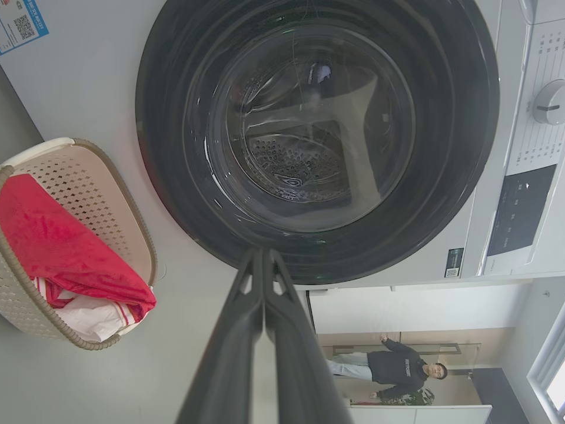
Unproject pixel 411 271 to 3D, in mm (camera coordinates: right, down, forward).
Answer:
(198, 93, 470)

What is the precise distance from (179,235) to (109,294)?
14.6 centimetres

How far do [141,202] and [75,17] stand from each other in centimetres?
27.0

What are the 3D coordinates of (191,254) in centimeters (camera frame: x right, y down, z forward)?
(-16.8, 7.9, 53.2)

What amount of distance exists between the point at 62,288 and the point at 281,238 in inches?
12.83

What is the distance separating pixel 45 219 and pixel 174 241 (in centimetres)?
20.4

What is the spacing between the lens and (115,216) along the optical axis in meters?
0.47

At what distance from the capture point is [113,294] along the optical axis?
405mm

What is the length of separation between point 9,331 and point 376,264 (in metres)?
0.54

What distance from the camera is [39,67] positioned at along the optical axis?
1.167 feet

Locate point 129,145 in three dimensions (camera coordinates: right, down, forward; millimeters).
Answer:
(-229, -99, 417)

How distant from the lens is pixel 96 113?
39.1 cm

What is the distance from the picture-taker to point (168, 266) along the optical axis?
55.3 cm

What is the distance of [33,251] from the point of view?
1.089ft

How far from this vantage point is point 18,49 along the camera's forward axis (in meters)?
0.34

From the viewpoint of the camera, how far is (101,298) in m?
0.41

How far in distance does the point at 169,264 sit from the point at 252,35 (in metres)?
0.42

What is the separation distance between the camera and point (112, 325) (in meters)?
0.39
